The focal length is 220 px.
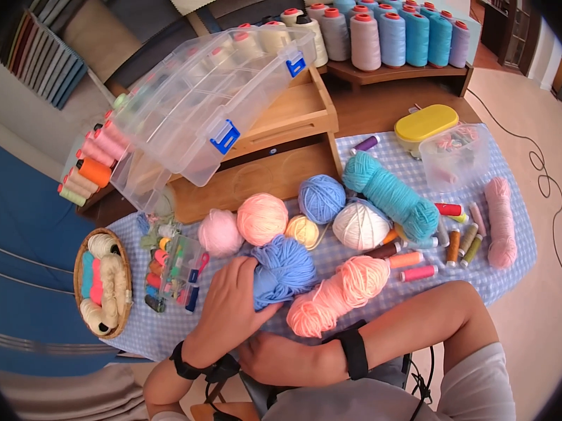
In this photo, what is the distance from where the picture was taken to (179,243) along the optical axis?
0.381 m

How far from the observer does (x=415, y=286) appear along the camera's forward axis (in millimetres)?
258

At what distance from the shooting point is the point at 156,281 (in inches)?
14.20

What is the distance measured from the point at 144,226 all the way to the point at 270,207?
0.998 feet

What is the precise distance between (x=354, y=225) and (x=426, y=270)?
0.453ft

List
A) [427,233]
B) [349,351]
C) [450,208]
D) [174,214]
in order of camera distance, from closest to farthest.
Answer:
[349,351]
[427,233]
[450,208]
[174,214]

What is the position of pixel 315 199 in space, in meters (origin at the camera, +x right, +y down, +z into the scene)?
(0.046, -0.015, 0.288)

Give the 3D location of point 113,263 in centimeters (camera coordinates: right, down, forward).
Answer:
(-34.2, 10.8, 33.2)

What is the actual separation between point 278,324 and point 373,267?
175 millimetres

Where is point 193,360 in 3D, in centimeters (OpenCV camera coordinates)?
(-11.4, 19.7, 21.6)

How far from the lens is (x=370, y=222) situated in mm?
262

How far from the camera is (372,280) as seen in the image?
236 mm

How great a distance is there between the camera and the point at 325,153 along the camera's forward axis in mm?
371

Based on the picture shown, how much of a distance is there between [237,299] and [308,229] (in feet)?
0.451

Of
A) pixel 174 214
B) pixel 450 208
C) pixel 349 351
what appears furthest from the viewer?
pixel 174 214

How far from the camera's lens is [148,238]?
406 millimetres

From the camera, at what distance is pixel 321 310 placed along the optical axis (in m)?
0.240

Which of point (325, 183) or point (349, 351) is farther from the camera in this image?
point (325, 183)

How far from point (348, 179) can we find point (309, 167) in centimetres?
10.8

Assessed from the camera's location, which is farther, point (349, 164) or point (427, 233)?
point (349, 164)

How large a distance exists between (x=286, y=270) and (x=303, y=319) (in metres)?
0.070

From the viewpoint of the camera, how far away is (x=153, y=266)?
370mm

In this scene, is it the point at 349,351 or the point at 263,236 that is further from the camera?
the point at 263,236
